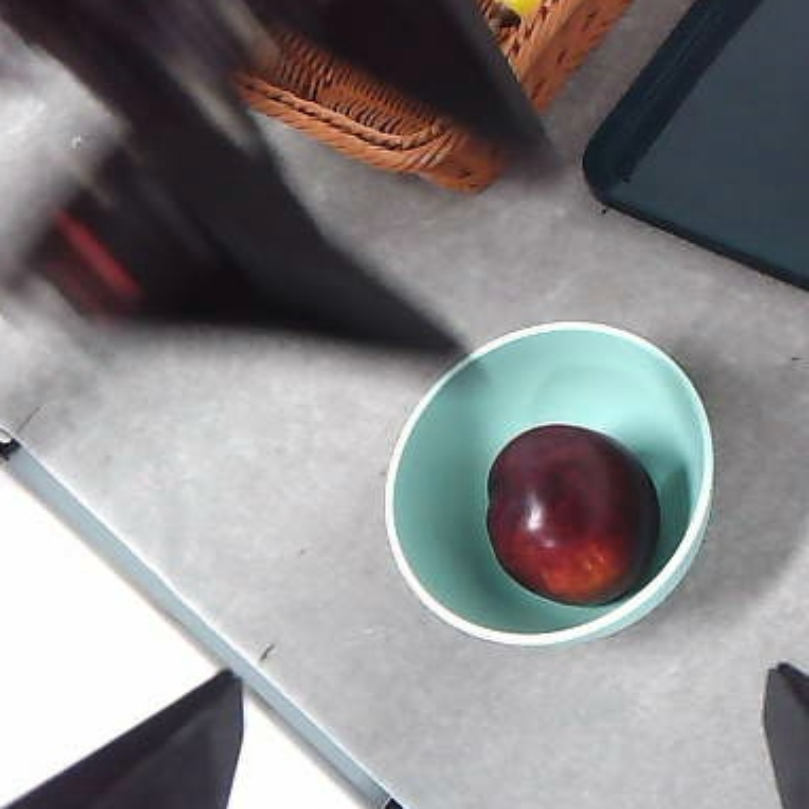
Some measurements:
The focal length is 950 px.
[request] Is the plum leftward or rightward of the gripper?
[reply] My answer: right.
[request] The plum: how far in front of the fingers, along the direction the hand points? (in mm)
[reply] Approx. 186 millimeters.
